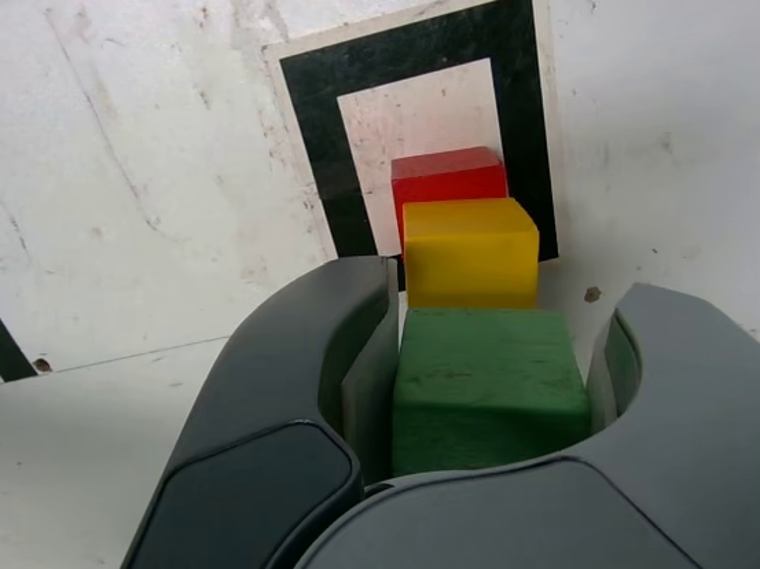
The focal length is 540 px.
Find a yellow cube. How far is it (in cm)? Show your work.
Location: (470, 250)
Edge pixels: (406, 253), (538, 253)
Apparent size = 538 - 406 = 132 px
True size: about 3.8 cm
Distance = focal length * true size / apparent size = 540 * 3.8 / 132 = 15.5 cm
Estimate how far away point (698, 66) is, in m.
0.21
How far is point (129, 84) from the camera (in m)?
0.21
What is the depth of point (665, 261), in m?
0.25
